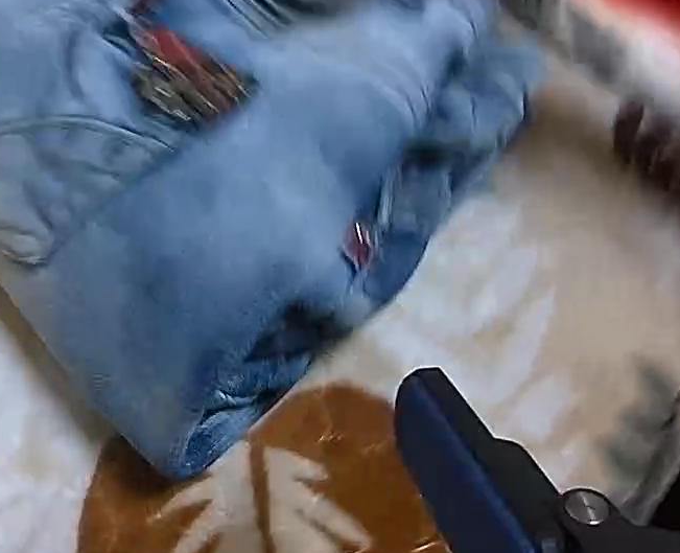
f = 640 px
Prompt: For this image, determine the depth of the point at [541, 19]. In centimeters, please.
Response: 32.0 cm

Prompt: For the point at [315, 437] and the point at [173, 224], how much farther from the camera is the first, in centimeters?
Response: 2.9 cm

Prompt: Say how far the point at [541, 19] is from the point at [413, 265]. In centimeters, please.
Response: 19.8 cm

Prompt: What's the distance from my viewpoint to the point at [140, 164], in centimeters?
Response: 16.2 cm

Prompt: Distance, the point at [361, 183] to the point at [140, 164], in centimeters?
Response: 6.0 cm

